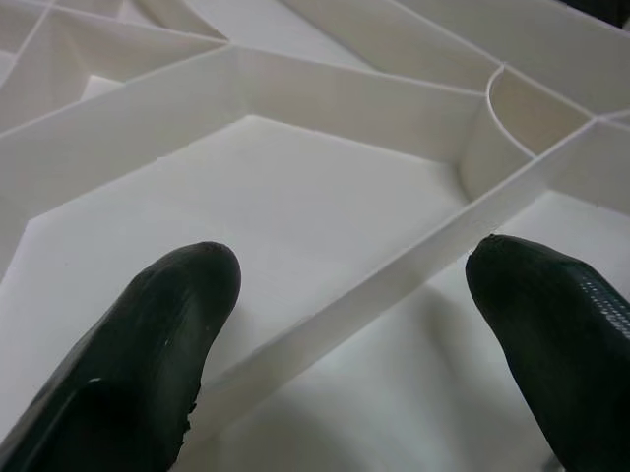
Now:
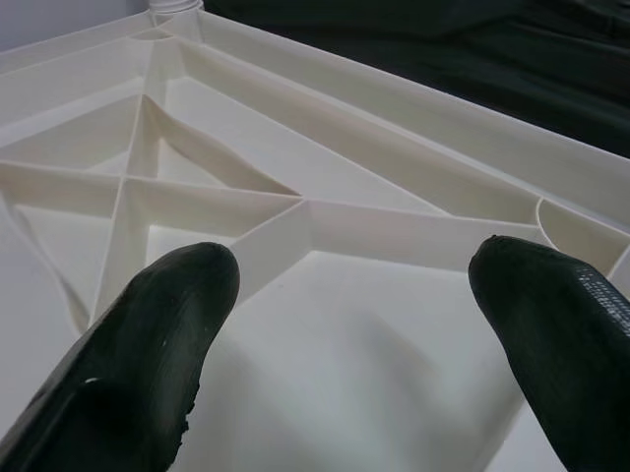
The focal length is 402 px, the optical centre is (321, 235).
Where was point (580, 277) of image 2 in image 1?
on the gripper
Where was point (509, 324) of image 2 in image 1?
on the gripper
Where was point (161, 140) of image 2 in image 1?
out of view
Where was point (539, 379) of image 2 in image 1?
on the gripper
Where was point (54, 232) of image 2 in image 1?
out of view
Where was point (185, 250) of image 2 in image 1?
on the gripper
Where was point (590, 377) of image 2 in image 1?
on the gripper
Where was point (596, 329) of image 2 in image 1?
on the gripper
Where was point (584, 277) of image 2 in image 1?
on the gripper
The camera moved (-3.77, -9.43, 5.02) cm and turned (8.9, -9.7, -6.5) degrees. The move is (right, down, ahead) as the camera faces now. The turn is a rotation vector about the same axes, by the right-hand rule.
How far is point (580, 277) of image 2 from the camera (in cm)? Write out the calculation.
Match in image 1: it moves with the camera, so can't triangulate
Depth by eye ≈ 6.9 cm
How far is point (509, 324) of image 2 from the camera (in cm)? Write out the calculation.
Match in image 1: it moves with the camera, so can't triangulate
Depth by eye ≈ 8.7 cm
